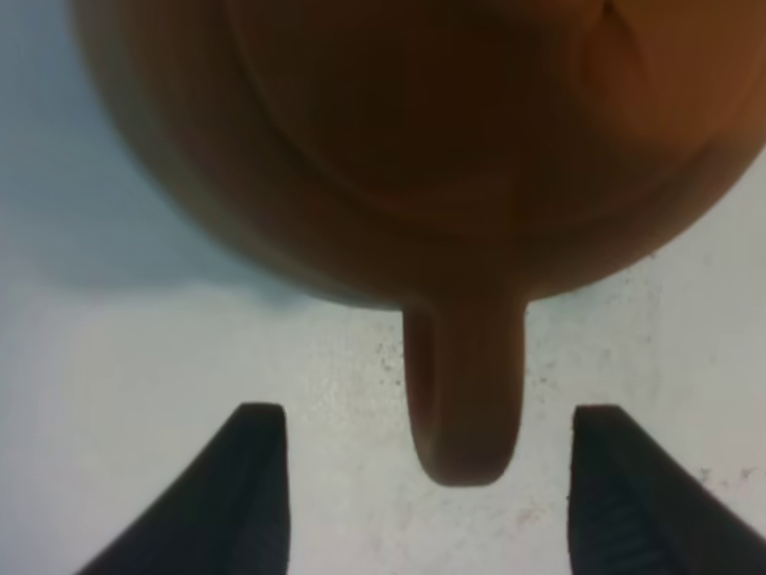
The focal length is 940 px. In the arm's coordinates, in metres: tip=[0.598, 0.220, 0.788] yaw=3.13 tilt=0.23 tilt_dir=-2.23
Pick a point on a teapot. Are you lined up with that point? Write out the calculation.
Teapot: at (438, 65)
Spot straight below the gripper: (438, 438)
Error right in the picture ≈ -0.004 m
Error up in the picture ≈ 0.050 m
Picture right, in the arm's axes = (cos(yaw), sin(yaw)) = (cos(3.13), sin(3.13)) = (-1.000, 0.012)
Picture up, in the arm's axes = (-sin(yaw), cos(yaw)) = (-0.012, -1.000)
Move = error right × picture right + error up × picture up = -0.004 × (-1.000, 0.012) + 0.050 × (-0.012, -1.000) = (0.003, -0.050) m
Target = tip + move = (0.598, 0.220) + (0.003, -0.050) = (0.601, 0.170) m
Distance to move = √(0.003² + (-0.050)²) = 0.050 m
Lined up (within 0.02 m)? 0.050 ≥ 0.02, so no
